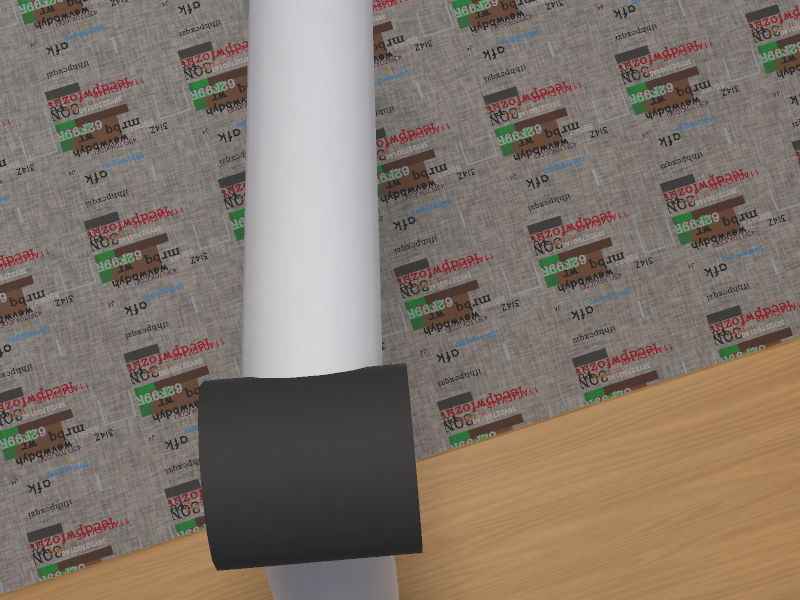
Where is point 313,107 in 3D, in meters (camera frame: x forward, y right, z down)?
(0.851, -0.040, -0.088)

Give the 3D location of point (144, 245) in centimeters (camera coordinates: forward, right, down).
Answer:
(219.0, -30.0, -6.4)

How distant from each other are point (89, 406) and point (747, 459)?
3.513ft

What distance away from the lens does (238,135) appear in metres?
2.21

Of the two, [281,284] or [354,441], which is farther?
[281,284]

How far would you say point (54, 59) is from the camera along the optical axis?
2.23 meters

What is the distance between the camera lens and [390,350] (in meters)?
2.17

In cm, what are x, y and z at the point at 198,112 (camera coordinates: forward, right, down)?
(221.5, -24.0, -22.3)

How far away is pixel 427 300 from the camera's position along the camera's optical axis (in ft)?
7.15

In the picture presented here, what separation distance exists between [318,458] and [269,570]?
117mm

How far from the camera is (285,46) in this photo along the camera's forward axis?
873 mm

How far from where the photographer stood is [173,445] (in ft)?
7.07

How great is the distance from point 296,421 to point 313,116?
0.541ft

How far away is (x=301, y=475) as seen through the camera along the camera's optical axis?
74.3cm

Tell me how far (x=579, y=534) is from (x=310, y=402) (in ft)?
1.80

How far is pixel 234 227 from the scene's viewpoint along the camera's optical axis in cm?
219.3

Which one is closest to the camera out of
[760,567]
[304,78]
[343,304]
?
[343,304]

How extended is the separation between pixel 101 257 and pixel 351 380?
1.46 metres

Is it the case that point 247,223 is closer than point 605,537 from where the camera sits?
Yes

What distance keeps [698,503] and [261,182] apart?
54.1cm

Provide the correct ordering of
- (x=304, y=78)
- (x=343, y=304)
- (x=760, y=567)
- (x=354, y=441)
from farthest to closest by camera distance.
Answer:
1. (x=760, y=567)
2. (x=304, y=78)
3. (x=343, y=304)
4. (x=354, y=441)

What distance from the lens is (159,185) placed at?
2.20 meters

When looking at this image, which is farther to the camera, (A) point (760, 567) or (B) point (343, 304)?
(A) point (760, 567)
